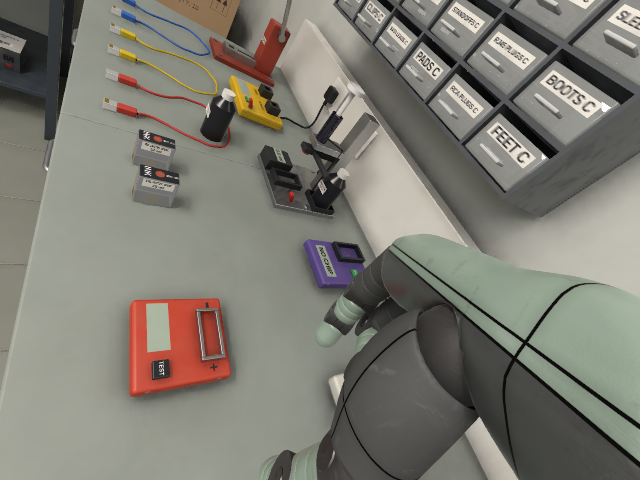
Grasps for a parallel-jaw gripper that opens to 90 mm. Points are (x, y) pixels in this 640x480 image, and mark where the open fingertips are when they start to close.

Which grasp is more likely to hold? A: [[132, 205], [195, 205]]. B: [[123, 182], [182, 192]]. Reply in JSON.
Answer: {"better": "B", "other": "slips"}

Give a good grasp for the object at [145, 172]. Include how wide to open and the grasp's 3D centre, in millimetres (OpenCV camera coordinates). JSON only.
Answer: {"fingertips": [[121, 185], [184, 196]], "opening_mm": 82, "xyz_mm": [-241, -71, 442]}

